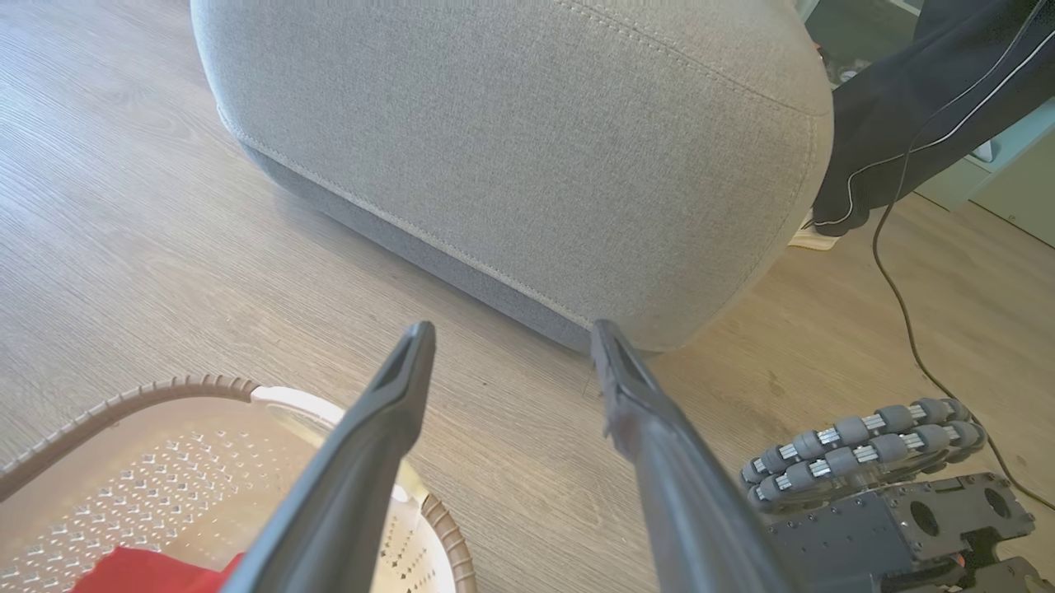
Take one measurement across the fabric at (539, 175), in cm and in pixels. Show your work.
Real size ≈ 45.9 cm
Edges: (300, 175), (822, 175)
Size in the image = 822 - 300 = 522 px
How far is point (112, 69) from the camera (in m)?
0.612
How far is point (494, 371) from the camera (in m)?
0.460
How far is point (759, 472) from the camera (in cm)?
37.6
